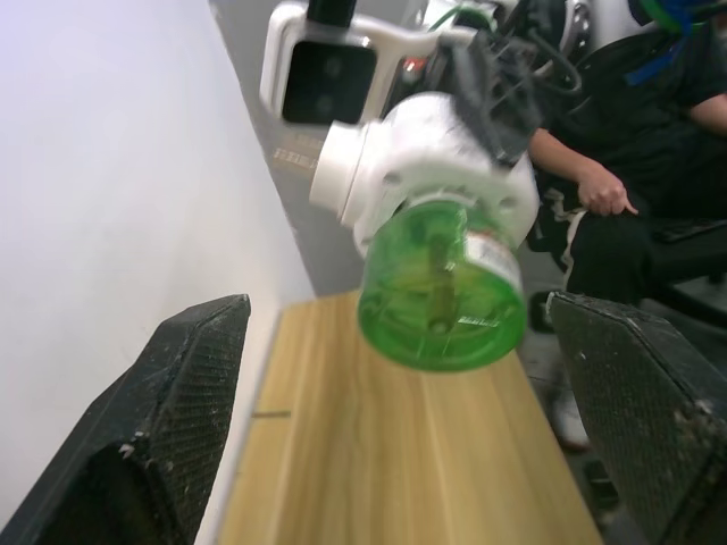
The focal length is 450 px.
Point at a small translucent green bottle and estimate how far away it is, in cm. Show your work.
Location: (440, 303)
Edge pixels: (441, 201), (441, 370)
Span in the image = 370 − 201 = 169 px
Real span ≈ 5.4 cm
Depth = focal length × real span / span in the image = 450 × 5.4 / 169 = 14.4 cm
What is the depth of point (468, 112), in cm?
15.1
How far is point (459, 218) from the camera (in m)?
0.137
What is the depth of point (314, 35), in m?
0.184
